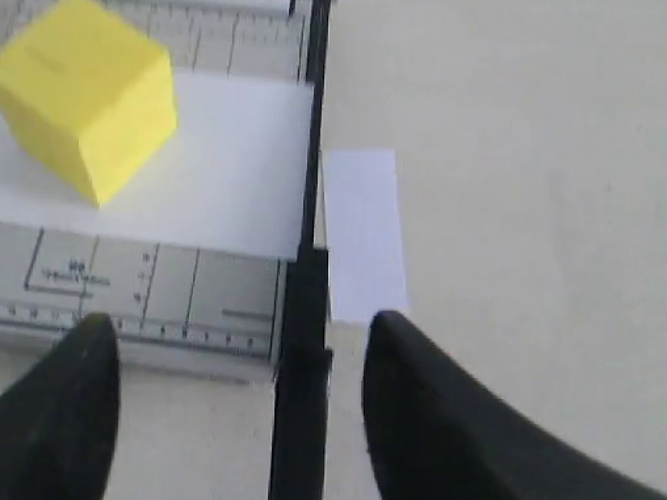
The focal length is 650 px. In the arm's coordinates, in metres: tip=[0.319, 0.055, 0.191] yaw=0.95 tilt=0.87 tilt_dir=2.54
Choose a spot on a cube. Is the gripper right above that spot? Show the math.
Cube: pixel (82, 84)
Going straight down, the gripper lands at: (240, 476)
Offset right in the image ~ -0.071 m
Offset up in the image ~ 0.148 m
Image right, in the arm's axes = (cos(yaw), sin(yaw)) = (cos(0.95), sin(0.95)) = (0.582, 0.813)
Image up, in the arm's axes = (-sin(yaw), cos(yaw)) = (-0.813, 0.582)
Move = offset right * image right + offset up * image up = -0.071 * (0.582, 0.813) + 0.148 * (-0.813, 0.582) = (-0.162, 0.028) m
Target = tip + move = (0.319, 0.055) + (-0.162, 0.028) = (0.157, 0.083) m
Distance to move = sqrt((-0.162)**2 + 0.028**2) = 0.164 m
Lined up (within 0.02 m)? 0.164 >= 0.02, so no
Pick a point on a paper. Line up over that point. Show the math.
Paper: pixel (368, 281)
Going straight down, the gripper lands at: (240, 476)
Offset right in the image ~ 0.068 m
Offset up in the image ~ 0.097 m
Image right, in the arm's axes = (cos(yaw), sin(yaw)) = (cos(0.95), sin(0.95)) = (0.582, 0.813)
Image up, in the arm's axes = (-sin(yaw), cos(yaw)) = (-0.813, 0.582)
Move = offset right * image right + offset up * image up = 0.068 * (0.582, 0.813) + 0.097 * (-0.813, 0.582) = (-0.039, 0.112) m
Target = tip + move = (0.319, 0.055) + (-0.039, 0.112) = (0.280, 0.167) m
Distance to move = sqrt((-0.039)**2 + 0.112**2) = 0.119 m
Already lined up (within 0.02 m)? 0.119 >= 0.02, so no
